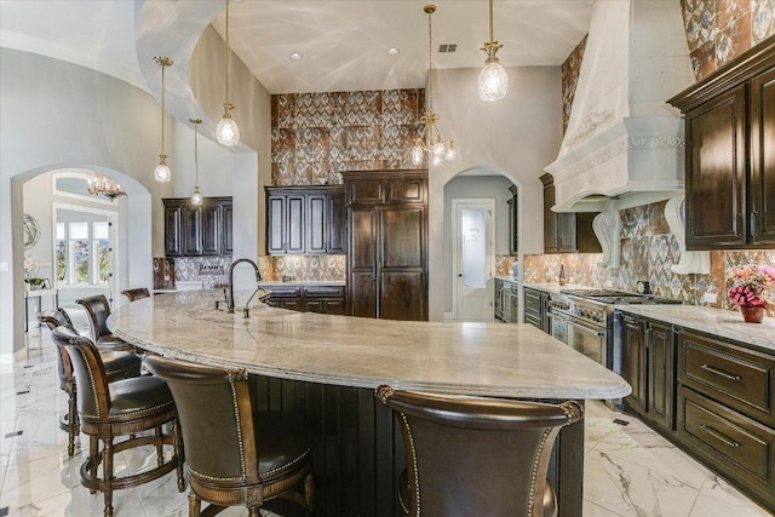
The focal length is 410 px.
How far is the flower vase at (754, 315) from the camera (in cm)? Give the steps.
Edges: (740, 309), (766, 311)
Real span ≈ 17.0 cm
Span in pixels = √((766 - 740)² + (311 - 309)²) = 26 px
Depth = focal length · real span / span in pixels = 410 · 17.0 / 26 = 268.1 cm
